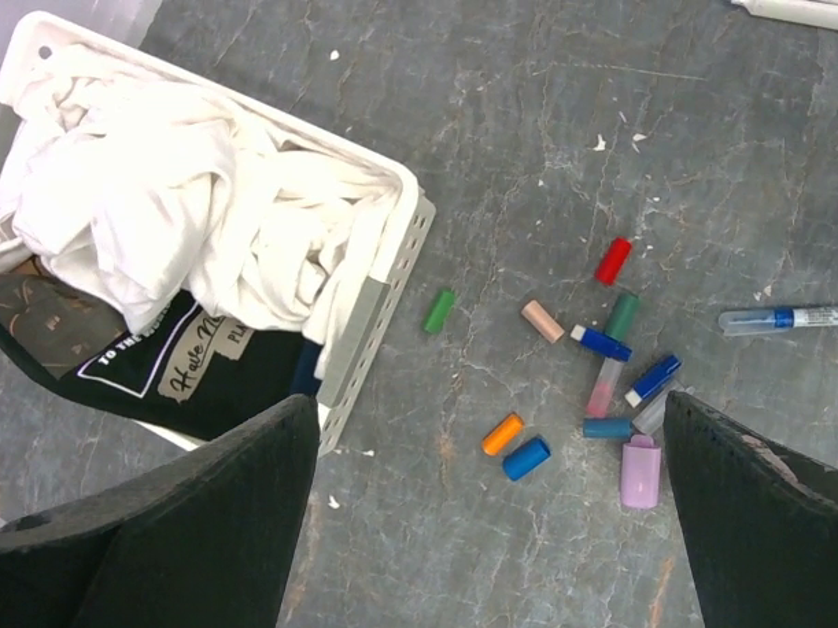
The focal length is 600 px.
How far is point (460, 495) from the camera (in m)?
0.41
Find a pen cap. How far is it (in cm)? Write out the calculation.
Location: (642, 451)
Endpoints: (638, 508), (642, 435)
Size in pixels = √((642 - 638)² + (508 - 435)²) = 73 px
Physical size ≈ 4.6 cm
Depth = focal length × physical size / size in pixels = 600 × 4.6 / 73 = 37.8 cm
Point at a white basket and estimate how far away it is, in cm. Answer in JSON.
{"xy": [44, 33], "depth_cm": 37.8}
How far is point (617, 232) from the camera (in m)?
0.39
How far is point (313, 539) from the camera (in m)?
0.44
